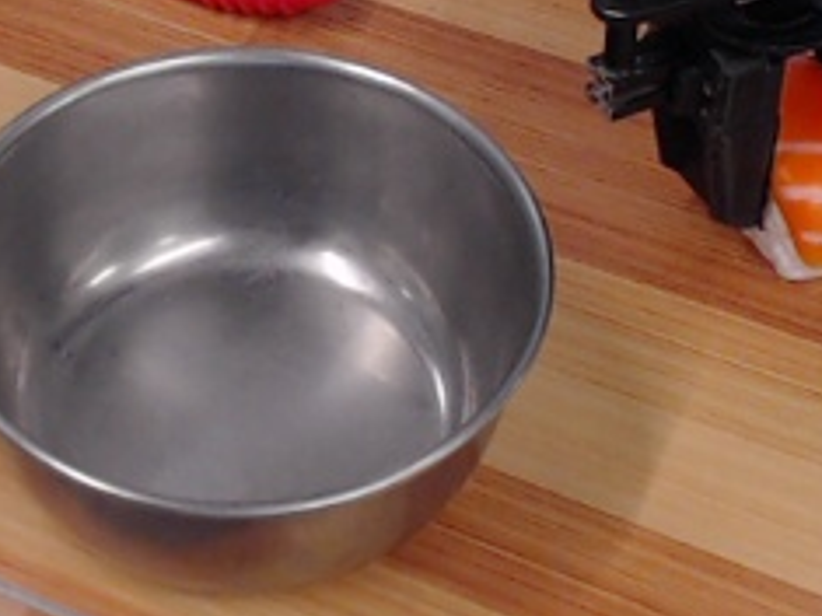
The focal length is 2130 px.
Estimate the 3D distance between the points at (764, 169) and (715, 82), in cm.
3.0
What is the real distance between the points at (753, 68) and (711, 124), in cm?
1.6
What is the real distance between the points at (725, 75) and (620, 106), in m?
0.021
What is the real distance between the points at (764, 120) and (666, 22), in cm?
2.8
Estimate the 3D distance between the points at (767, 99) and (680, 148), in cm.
3.8
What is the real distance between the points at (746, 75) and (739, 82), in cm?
0.2
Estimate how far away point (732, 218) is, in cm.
44.7
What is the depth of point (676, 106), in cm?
45.2
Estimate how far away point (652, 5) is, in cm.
40.6
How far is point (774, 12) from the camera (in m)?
0.430
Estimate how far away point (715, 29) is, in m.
0.418
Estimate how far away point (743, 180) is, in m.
0.439
